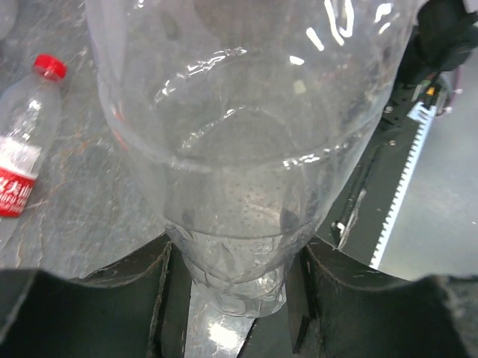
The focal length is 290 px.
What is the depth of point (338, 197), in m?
0.422
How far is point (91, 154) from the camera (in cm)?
36.5
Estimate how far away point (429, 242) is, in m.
0.438
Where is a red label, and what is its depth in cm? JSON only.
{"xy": [13, 192], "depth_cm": 29.7}
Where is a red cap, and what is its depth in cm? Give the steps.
Location: (51, 66)
Edges: (44, 76), (56, 58)
Size in pixels = sqrt((56 - 44)^2 + (76 - 58)^2) = 22 px
Real size: about 2.5 cm
Distance = focal length * real size / size in pixels = 290 * 2.5 / 22 = 33.0 cm
